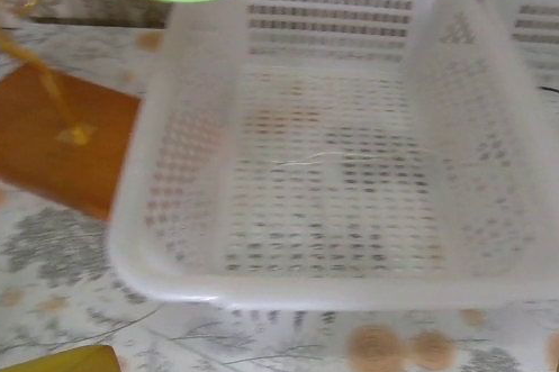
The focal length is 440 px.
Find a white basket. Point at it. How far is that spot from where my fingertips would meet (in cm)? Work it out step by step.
Where the fingertips would meet: at (338, 363), depth ≈ 9.4 cm
White basket: at (375, 67), depth ≈ 47.9 cm
Forward = object depth − fingertip depth = 47.9 − 9.4 = 38.5 cm
Right of the fingertips ≈ 4.8 cm
Down from the fingertips ≈ -18.2 cm
Distance = √(forward² + right² + down²) = √(38.5² + 4.8² + (-18.2)²) = 42.9 cm
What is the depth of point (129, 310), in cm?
30.4
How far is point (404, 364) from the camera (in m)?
0.301
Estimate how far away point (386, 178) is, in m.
0.393
